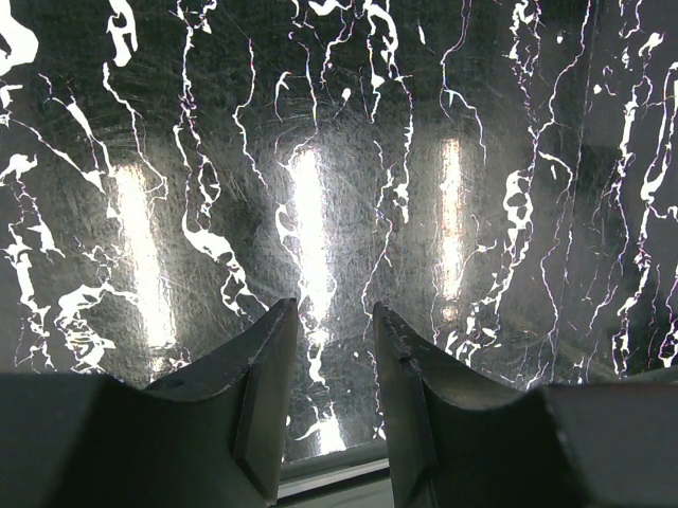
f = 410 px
(1) For my depth test, please say which of the surface at (210,98) and the surface at (590,279) is the farther object. Answer in a sentence.
Solution: As for the surface at (210,98) and the surface at (590,279), the farther away is the surface at (590,279).
(2) distance camera the surface at (420,365)
Answer in a sentence.
Solution: The camera is separated from the surface at (420,365) by 8.6 cm.
(3) Which of these is closer to the viewer: the surface at (105,153) or the surface at (253,490)? Answer in a sentence.
Solution: The surface at (105,153) and the surface at (253,490) differ in depth, and the closer of them is the surface at (253,490).
(4) depth from camera for the surface at (21,286)
Answer in a sentence.
Solution: Relative to the camera, the surface at (21,286) sits at a depth of 22.6 cm.
(5) How far is the surface at (411,169) from me, looking through this camera? Answer in a sentence.
Solution: The estimated depth of the surface at (411,169) from the camera is 27.2 cm.
